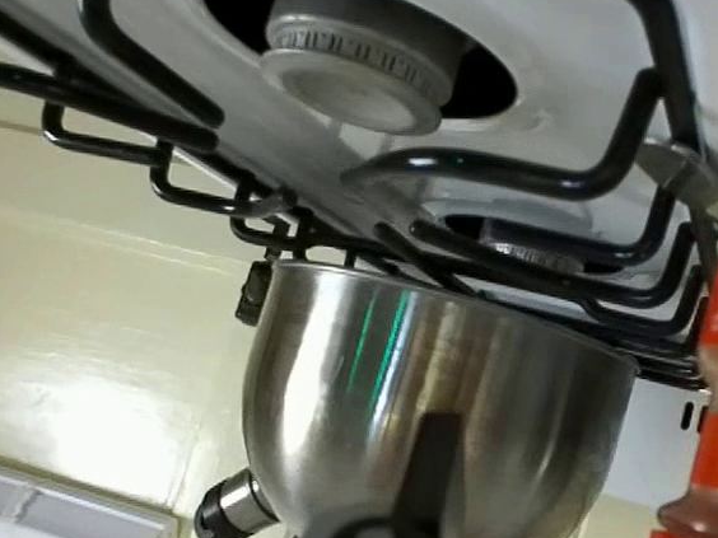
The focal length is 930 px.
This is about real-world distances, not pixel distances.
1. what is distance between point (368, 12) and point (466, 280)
15.4 cm.
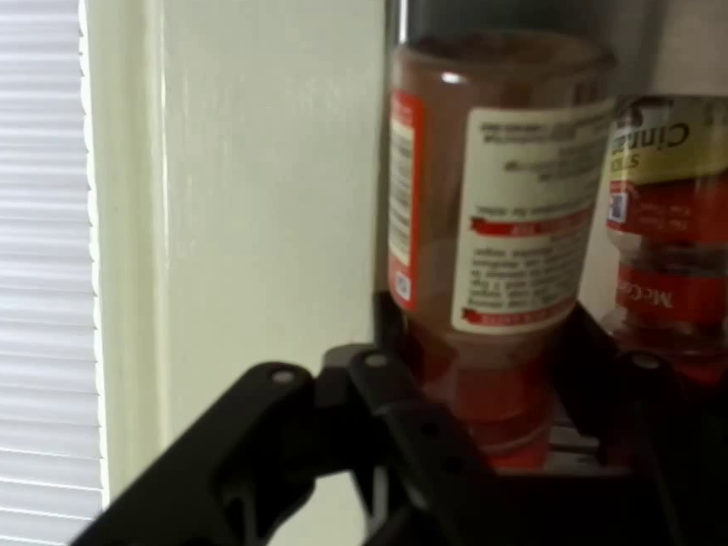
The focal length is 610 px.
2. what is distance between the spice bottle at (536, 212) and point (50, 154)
31.2 cm.
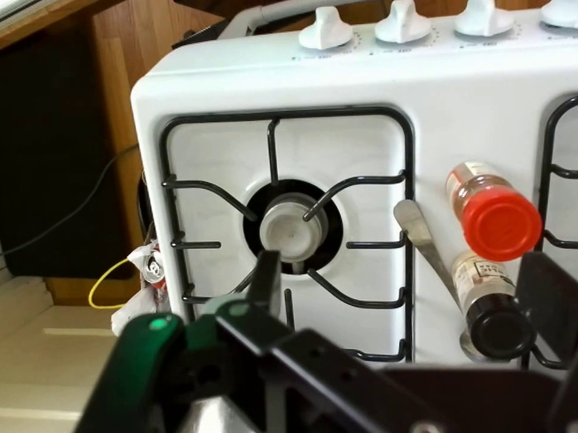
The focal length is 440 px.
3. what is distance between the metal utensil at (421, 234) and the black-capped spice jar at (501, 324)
10.9 cm.
